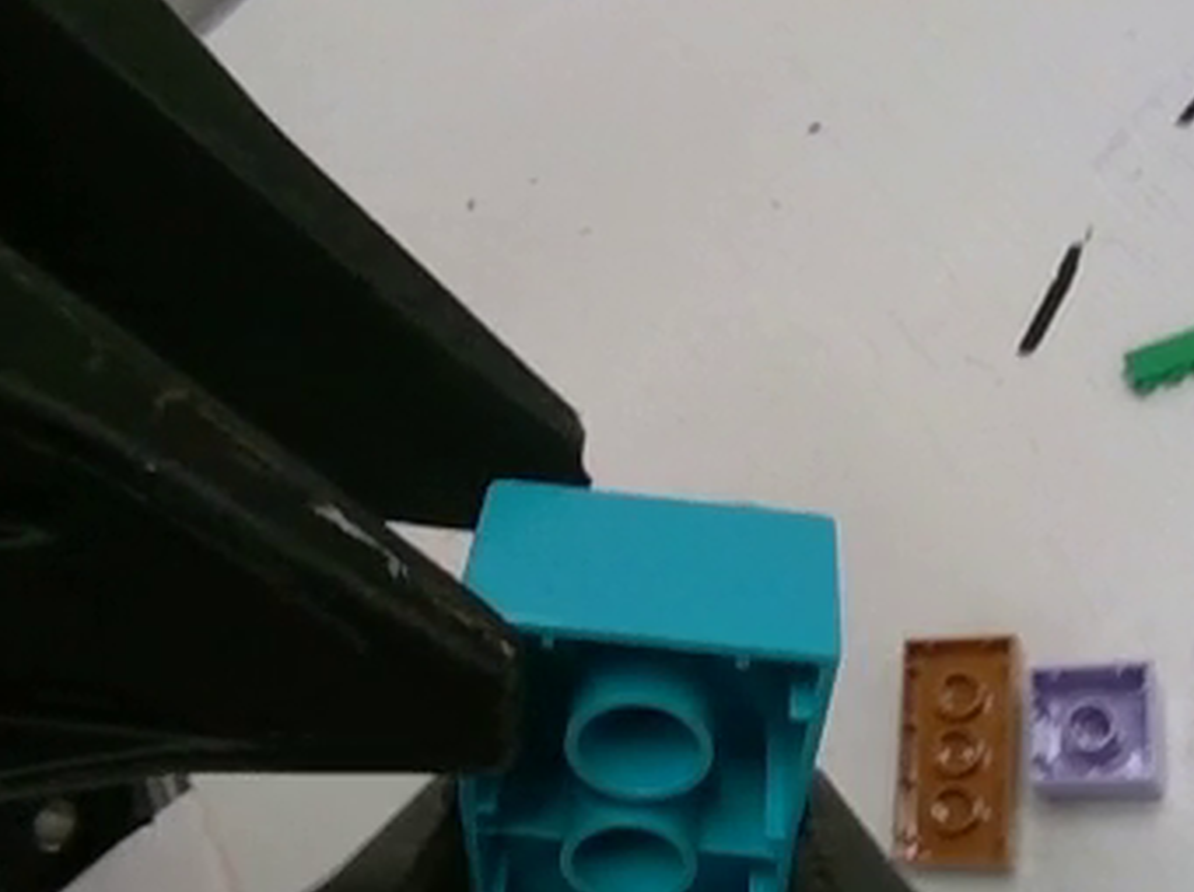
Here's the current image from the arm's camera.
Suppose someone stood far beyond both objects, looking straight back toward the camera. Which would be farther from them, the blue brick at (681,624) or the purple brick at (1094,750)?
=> the blue brick
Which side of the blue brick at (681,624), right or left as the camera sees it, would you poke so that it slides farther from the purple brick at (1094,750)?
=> right
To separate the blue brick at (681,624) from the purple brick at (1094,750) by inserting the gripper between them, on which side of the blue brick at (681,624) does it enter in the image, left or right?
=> right
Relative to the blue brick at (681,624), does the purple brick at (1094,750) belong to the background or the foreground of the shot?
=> the background
